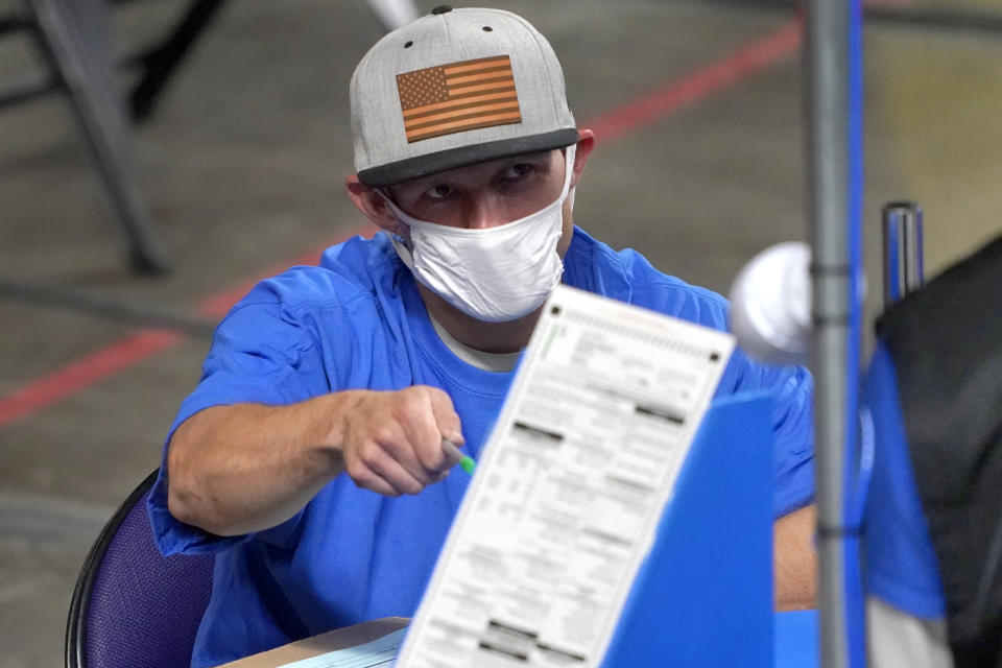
Judging from the image, how far is the gray baseball cap at <455, 96> from the white face mask at <491, 259>? (Unit: centimeters) Answer in JSON.
Answer:
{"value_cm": 15}
The gray baseball cap: how wide? (Unit: centimeters) Answer in JSON.
Answer:
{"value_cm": 19}
Guess how far the white face mask is from the lens. (Unit: centimeters) Answer in JSON.
Answer:
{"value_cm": 193}
The length of the cap brim is what? (Unit: centimeters) Answer in JSON.
Answer:
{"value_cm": 19}
